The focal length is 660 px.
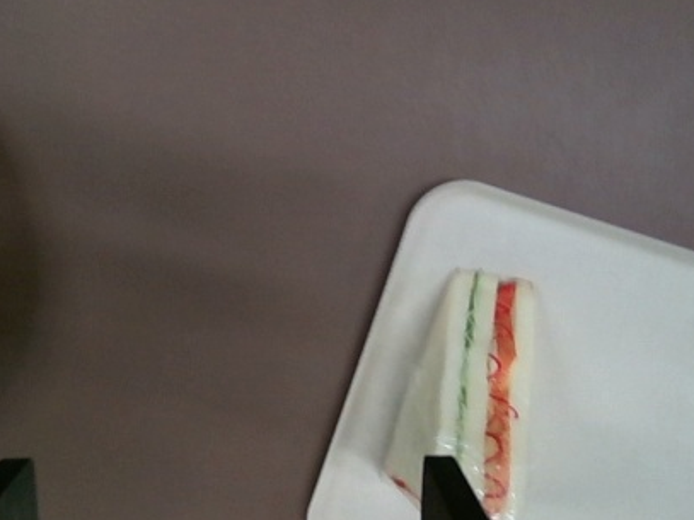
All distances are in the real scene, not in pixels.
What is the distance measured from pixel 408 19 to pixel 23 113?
0.238 m

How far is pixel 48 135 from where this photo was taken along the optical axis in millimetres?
394

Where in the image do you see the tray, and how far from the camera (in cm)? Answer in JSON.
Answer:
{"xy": [686, 394], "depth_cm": 42.1}

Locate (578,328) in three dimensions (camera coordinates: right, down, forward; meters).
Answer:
(0.142, 0.042, 0.413)

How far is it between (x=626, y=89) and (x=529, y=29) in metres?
0.066

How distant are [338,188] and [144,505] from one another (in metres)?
0.254

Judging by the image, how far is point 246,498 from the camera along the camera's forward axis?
1.455 feet

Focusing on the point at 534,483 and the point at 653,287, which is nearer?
the point at 653,287

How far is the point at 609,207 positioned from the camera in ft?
1.305

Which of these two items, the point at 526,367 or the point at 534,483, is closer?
the point at 526,367

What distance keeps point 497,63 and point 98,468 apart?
364 mm

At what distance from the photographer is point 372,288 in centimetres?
41.2

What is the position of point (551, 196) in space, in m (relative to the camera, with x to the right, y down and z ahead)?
(0.121, -0.038, 0.397)

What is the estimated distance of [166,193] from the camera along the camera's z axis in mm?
401

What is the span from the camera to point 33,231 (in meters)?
0.406

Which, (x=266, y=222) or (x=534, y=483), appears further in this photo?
(x=534, y=483)

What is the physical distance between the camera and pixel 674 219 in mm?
398

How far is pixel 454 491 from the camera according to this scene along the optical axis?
13.1cm
